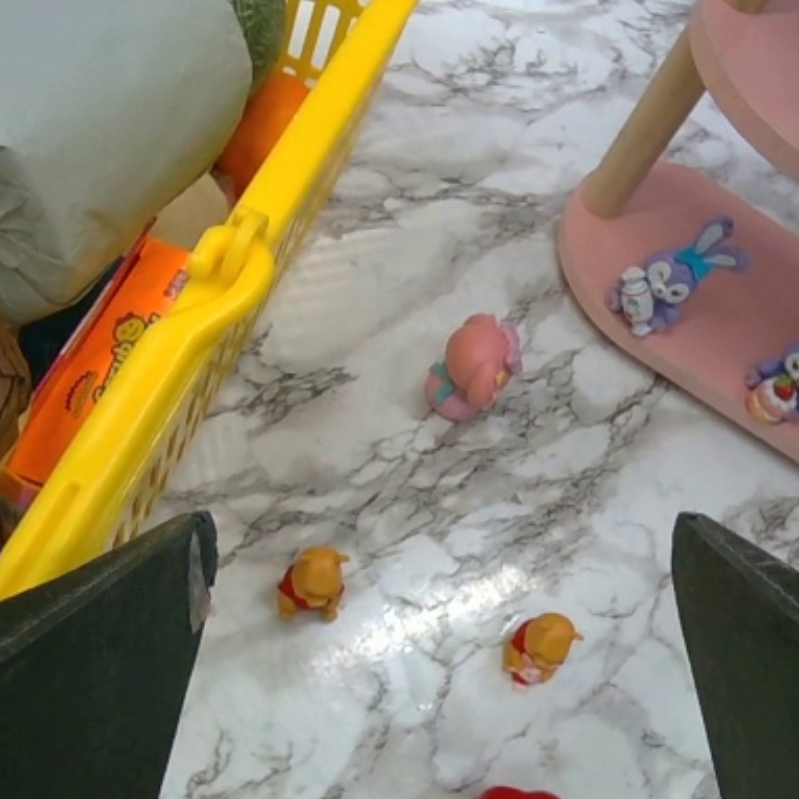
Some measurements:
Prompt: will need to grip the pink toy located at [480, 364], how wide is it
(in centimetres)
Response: 3.9 centimeters

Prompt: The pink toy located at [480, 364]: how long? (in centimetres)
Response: 6.7 centimeters

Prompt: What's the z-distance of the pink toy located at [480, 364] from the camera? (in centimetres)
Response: 44.8 centimeters

